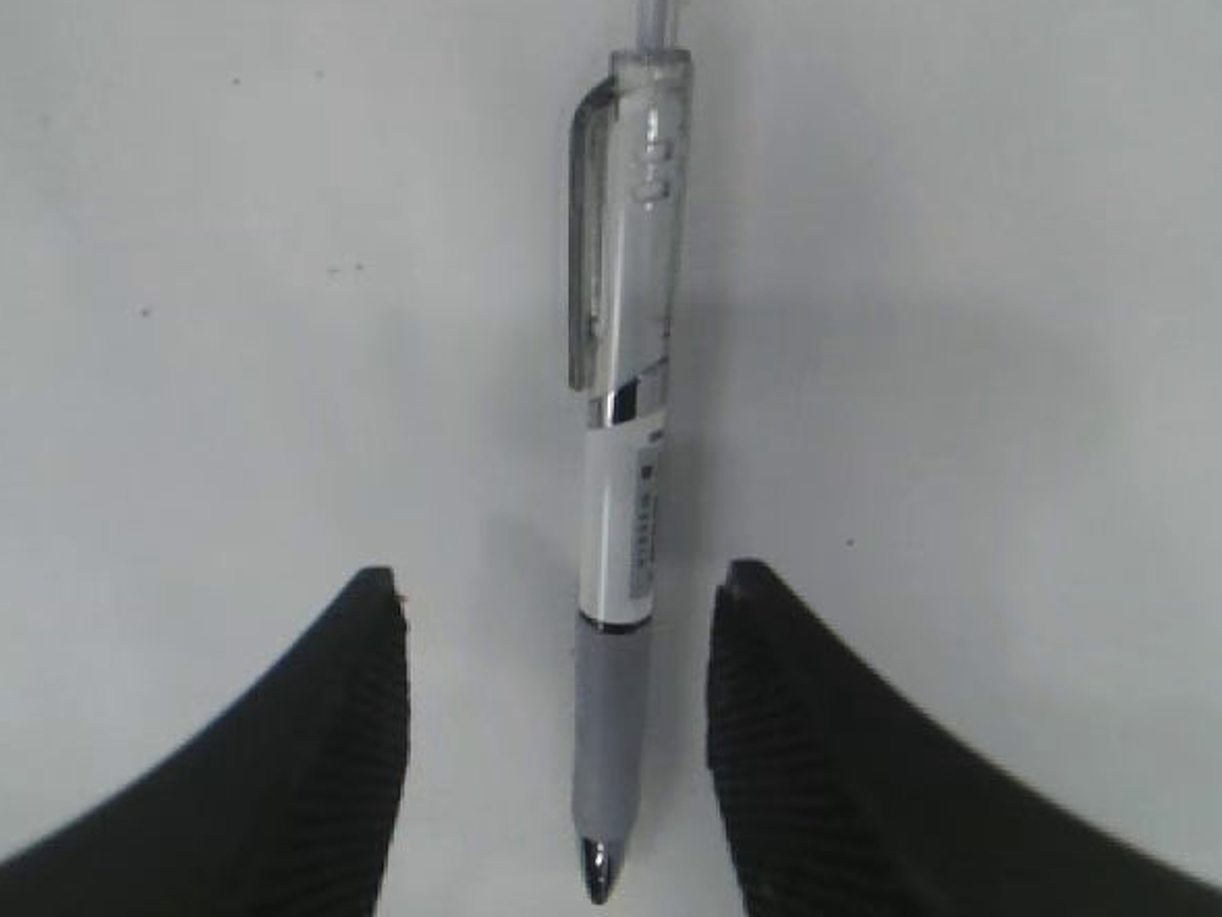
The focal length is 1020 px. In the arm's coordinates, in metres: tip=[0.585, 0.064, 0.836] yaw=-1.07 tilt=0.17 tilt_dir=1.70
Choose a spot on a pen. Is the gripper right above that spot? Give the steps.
Pen: pixel (629, 127)
Going straight down, the gripper lands at: (583, 471)
Error right in the image: about 0.005 m
Error up in the image: about 0.050 m
Image right, in the arm's axes = (cos(yaw), sin(yaw)) = (cos(-1.07), sin(-1.07)) = (0.480, -0.877)
Image up, in the arm's axes = (-sin(yaw), cos(yaw)) = (0.877, 0.480)
Move = error right * image right + error up * image up = 0.005 * (0.480, -0.877) + 0.050 * (0.877, 0.480) = (0.046, 0.020) m
Goal = tip + move = (0.585, 0.064) + (0.046, 0.020) = (0.631, 0.084) m
Length of the move = sqrt(0.046^2 + 0.020^2) = 0.050 m
Lined up (within 0.02 m)? 0.050 >= 0.02, so no
